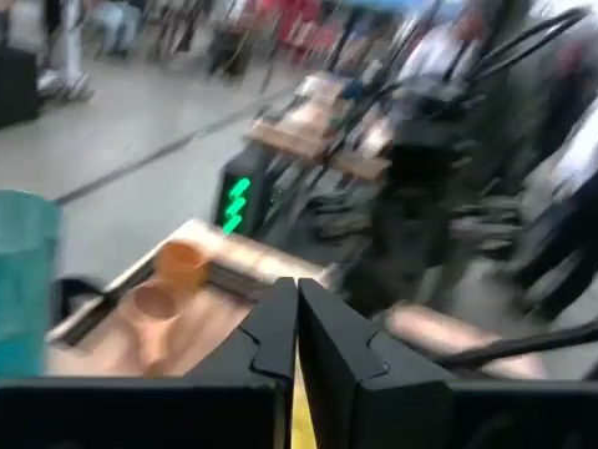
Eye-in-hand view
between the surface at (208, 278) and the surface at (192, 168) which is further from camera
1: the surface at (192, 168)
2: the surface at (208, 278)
1
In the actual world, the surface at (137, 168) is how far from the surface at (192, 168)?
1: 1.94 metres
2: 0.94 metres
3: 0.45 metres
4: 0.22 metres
3
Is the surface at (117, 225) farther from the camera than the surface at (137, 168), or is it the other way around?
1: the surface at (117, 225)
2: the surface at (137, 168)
2
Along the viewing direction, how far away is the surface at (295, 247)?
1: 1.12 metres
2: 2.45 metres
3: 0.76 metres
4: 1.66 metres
2
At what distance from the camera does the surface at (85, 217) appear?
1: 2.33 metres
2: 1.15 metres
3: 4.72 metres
1
